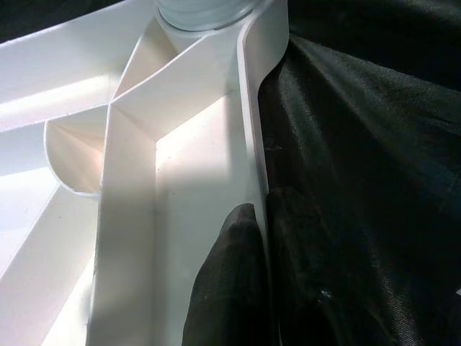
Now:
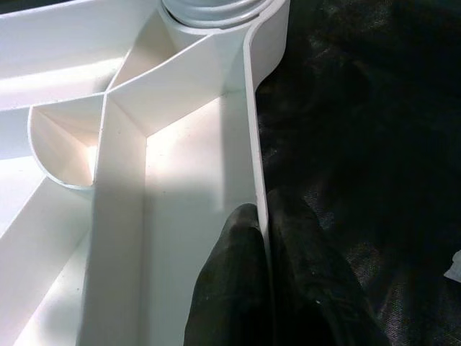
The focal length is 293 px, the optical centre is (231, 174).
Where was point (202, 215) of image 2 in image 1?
[209, 217]
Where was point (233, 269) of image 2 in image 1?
on the gripper
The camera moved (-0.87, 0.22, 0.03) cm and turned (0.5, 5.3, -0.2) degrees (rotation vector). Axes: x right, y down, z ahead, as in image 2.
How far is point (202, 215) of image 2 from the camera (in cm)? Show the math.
In image 1: (209, 217)
Lens distortion: small
Without the rotation = (209, 217) rotated by (-0.5, -5.3, 0.2) degrees = (181, 220)
Disparity in x = 181 - 202 = -21 px
Pixels from centre = 181 - 231 = -50 px
Depth = (focal length * move right - pixels from centre * move ahead) / disparity = (293 * (-0.87) - (-50) * 0.03) / (-21) = (-254.91 - (-1.5)) / (-21) = -253.41 / (-21) = 12.1 cm
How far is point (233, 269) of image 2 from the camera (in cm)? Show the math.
In image 1: it moves with the camera, so can't triangulate
Estimated depth ≈ 6.1 cm
